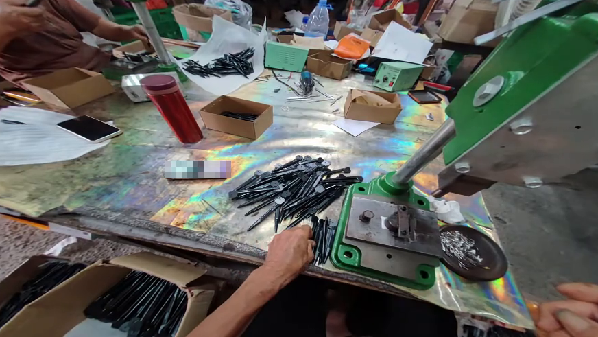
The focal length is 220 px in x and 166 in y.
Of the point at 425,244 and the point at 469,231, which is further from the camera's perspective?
the point at 469,231

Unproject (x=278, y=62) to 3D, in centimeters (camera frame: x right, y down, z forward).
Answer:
(-8.2, -55.6, 88.4)

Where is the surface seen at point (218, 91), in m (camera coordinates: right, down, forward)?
(-0.271, -0.344, 0.747)

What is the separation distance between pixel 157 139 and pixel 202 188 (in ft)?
0.792

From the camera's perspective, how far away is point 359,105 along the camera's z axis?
0.639m

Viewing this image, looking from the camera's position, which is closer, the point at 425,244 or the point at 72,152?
the point at 425,244

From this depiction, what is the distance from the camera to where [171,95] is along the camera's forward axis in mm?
440

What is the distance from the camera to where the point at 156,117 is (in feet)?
2.023

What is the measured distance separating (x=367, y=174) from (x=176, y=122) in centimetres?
46.0

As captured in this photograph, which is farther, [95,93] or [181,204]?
[95,93]

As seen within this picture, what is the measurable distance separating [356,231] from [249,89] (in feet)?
2.356

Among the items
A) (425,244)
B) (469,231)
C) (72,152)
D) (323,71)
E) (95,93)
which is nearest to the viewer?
(425,244)

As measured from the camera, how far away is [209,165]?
1.590 feet

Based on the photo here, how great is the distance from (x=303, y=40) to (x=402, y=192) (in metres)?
0.984

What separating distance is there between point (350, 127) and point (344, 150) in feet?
0.444

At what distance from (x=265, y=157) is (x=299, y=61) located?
632 mm

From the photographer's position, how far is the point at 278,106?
706mm

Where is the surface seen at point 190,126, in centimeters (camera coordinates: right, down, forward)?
(-25.5, -13.1, 51.4)

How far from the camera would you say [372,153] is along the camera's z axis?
563 mm

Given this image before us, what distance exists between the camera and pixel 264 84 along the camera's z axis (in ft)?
2.673

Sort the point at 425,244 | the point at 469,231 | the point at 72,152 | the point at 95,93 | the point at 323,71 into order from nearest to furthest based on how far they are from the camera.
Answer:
the point at 425,244
the point at 469,231
the point at 72,152
the point at 95,93
the point at 323,71

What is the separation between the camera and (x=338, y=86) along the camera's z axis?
0.843 m

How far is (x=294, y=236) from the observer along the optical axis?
29.9cm
